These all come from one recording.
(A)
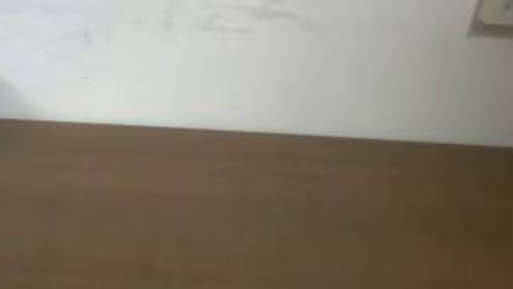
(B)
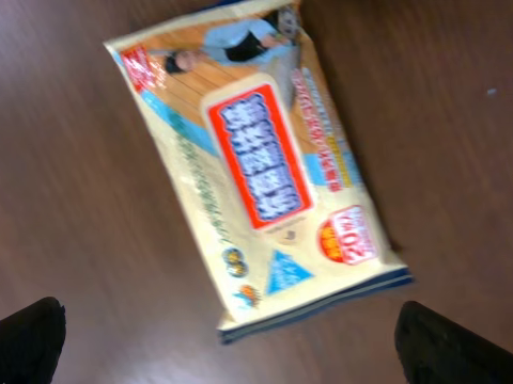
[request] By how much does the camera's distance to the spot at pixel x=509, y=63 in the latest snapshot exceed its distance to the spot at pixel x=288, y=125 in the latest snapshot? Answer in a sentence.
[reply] The spot at pixel x=509, y=63 in the latest snapshot is farther from the camera than the spot at pixel x=288, y=125 in the latest snapshot by 4.4 cm.
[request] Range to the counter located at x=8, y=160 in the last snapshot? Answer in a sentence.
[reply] The distance between the lens and the counter located at x=8, y=160 in the last snapshot is 24.5 cm.
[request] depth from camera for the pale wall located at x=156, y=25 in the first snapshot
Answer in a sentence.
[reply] Seen from the camera, the pale wall located at x=156, y=25 in the first snapshot lies at a depth of 59.1 cm.
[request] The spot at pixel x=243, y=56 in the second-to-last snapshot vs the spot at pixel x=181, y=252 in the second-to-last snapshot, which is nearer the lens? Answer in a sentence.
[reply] The spot at pixel x=243, y=56 in the second-to-last snapshot and the spot at pixel x=181, y=252 in the second-to-last snapshot differ in depth, and the closer of them is the spot at pixel x=181, y=252 in the second-to-last snapshot.
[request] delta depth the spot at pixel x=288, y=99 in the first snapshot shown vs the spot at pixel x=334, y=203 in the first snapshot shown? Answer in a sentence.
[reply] The camera's distance to the spot at pixel x=288, y=99 in the first snapshot shown is greater than its distance to the spot at pixel x=334, y=203 in the first snapshot shown by 13.1 cm.
